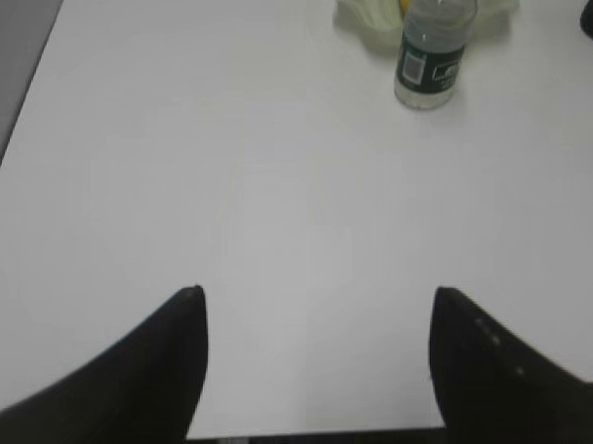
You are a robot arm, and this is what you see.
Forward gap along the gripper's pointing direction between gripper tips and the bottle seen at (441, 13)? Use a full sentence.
In the gripper's forward direction, the gap from the tips to the bottle seen at (441, 13) measures 31.5 cm.
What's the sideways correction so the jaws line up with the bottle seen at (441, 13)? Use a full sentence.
In the left-right direction, the bottle seen at (441, 13) is displaced from the claw by 10.3 cm to the right.
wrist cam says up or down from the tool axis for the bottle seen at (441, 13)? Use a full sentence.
For the jaws to point directly at the bottle seen at (441, 13), the camera frame direction is up.
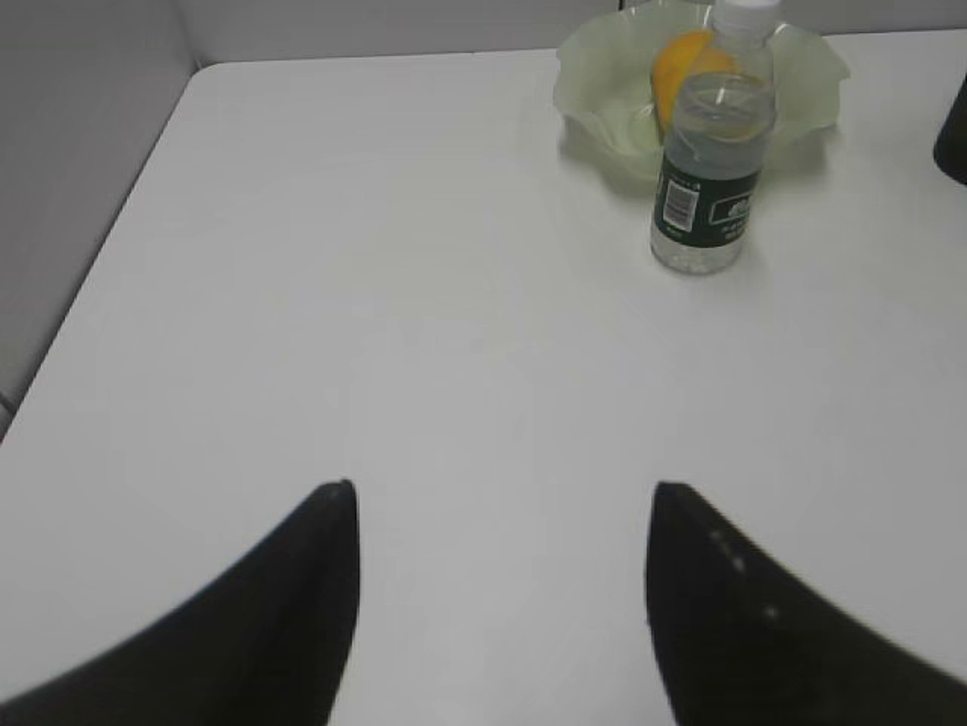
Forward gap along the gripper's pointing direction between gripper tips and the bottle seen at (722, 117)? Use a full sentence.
In the gripper's forward direction, the gap from the tips to the bottle seen at (722, 117) measures 32.1 cm.
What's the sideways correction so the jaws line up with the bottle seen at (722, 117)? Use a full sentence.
In the left-right direction, the bottle seen at (722, 117) is displaced from the claw by 12.4 cm to the right.
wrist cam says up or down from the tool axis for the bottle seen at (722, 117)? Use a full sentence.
For the jaws to point directly at the bottle seen at (722, 117), the camera frame direction is up.
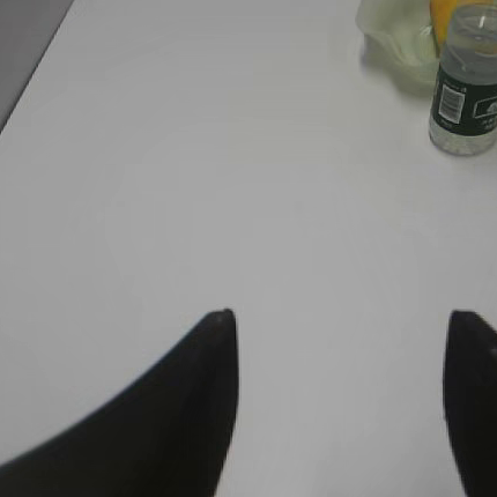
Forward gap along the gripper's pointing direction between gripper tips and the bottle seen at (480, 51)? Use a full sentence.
In the gripper's forward direction, the gap from the tips to the bottle seen at (480, 51) measures 32.7 cm.
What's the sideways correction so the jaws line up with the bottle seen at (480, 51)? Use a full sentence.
In the left-right direction, the bottle seen at (480, 51) is displaced from the claw by 10.6 cm to the right.
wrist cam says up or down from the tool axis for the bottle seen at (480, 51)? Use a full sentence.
For the jaws to point directly at the bottle seen at (480, 51), the camera frame direction is up.
